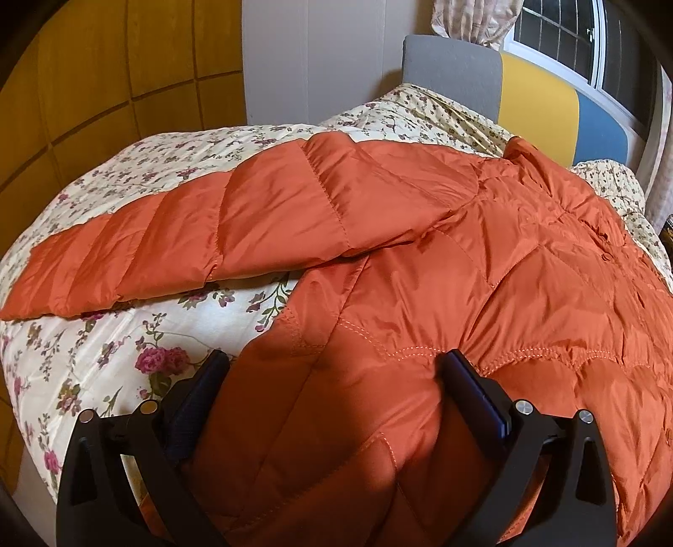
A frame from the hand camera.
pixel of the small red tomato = small red tomato not found
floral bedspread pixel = (126, 345)
